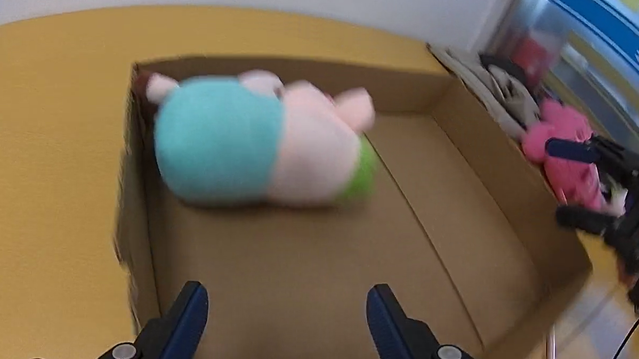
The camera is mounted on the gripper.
Question: I'm about to grab the plush toy located at <247, 138>. How wide is it? Roughly is fine.
Answer: ~11 centimeters

Question: Estimate the camera's range to the plush toy located at <247, 138>. Roughly is fine.
Answer: ~24 centimeters

